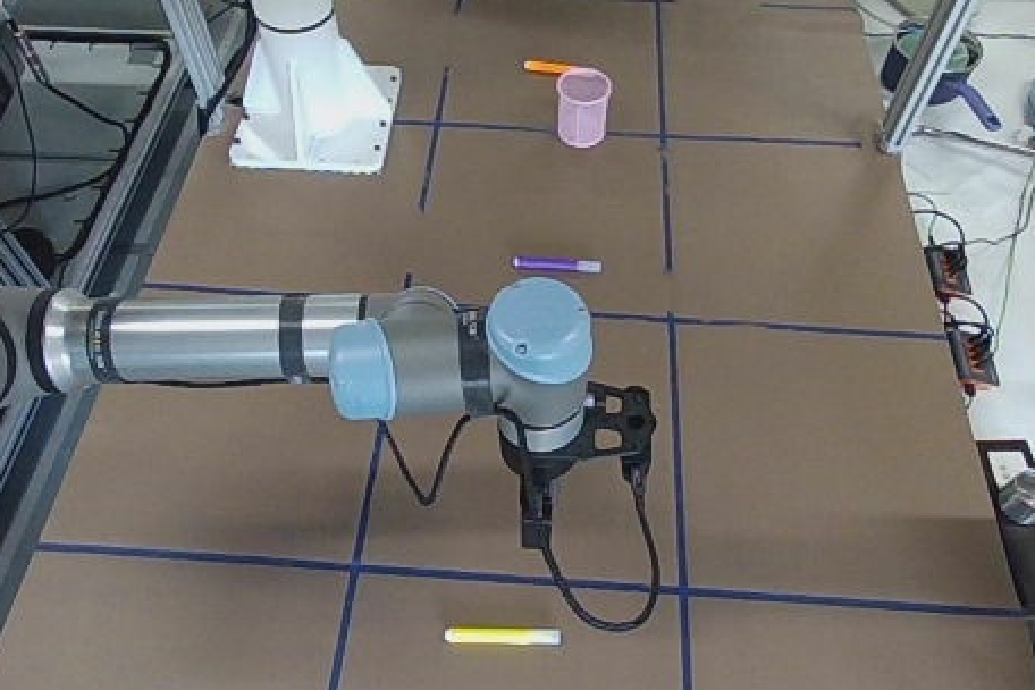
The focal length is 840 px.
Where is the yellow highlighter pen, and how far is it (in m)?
(520, 636), 0.973 m
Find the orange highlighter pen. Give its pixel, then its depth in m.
(529, 64), 1.572 m
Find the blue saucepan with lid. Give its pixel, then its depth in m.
(952, 82), 1.604 m
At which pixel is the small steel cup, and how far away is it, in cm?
(1029, 498), 109.0 cm
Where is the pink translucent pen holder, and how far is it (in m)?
(582, 103), 1.395 m
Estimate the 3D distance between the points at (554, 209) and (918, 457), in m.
0.647
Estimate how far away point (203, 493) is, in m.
1.082
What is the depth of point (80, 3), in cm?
320.3
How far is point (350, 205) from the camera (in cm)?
137.1
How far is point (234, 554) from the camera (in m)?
1.034
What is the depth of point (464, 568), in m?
1.025
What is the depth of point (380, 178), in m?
1.403
